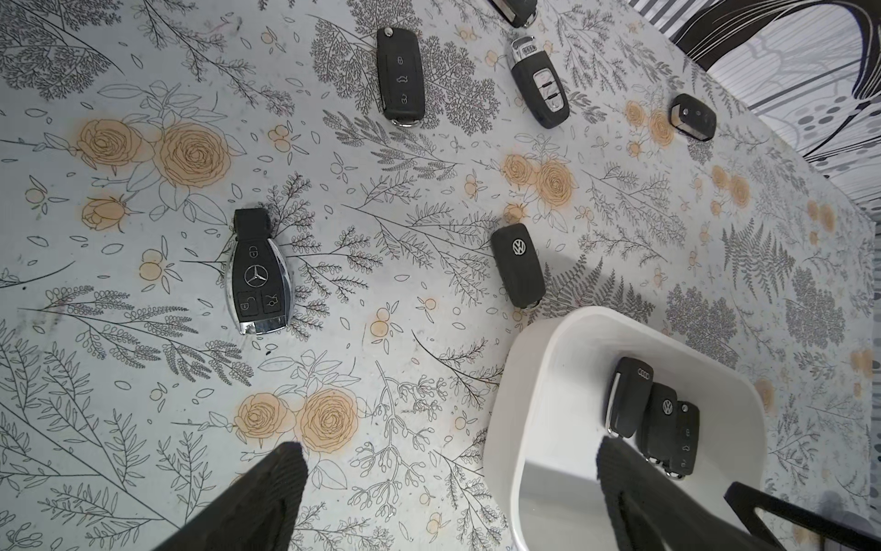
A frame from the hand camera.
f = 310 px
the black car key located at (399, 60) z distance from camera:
0.232 metres
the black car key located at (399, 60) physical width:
0.034 metres
